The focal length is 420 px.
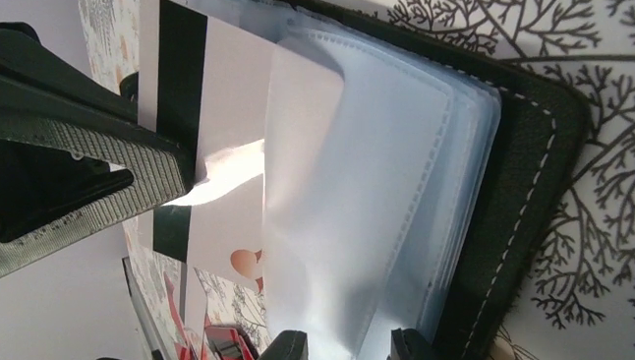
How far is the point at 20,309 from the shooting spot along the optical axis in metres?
0.675

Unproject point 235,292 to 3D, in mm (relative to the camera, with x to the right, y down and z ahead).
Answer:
(-43, 59, 222)

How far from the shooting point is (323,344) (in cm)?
11.0

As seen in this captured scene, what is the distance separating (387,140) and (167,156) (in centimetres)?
6.9

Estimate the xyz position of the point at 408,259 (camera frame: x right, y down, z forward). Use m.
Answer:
(0.018, 0.016, 0.082)

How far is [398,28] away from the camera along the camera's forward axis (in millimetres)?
84

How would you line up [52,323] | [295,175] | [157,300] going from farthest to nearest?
[52,323], [157,300], [295,175]

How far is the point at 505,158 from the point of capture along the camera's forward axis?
0.065m

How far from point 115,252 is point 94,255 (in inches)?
1.19

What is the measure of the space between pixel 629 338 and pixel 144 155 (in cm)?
11.7

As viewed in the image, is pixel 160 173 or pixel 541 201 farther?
pixel 160 173

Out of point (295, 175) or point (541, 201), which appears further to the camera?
point (295, 175)

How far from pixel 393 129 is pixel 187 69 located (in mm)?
62

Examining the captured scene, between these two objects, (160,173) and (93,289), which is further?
(93,289)

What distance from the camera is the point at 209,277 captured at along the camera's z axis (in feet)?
0.857

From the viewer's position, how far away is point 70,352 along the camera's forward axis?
750mm

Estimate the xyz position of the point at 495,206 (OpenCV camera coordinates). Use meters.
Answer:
(0.030, 0.004, 0.068)

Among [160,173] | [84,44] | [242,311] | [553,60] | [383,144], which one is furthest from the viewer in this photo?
[84,44]

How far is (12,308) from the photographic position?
0.668 metres

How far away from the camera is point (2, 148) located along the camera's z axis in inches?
5.29

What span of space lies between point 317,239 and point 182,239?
2.48 inches

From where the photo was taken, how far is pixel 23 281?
2.166 feet

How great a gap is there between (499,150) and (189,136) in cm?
8.6
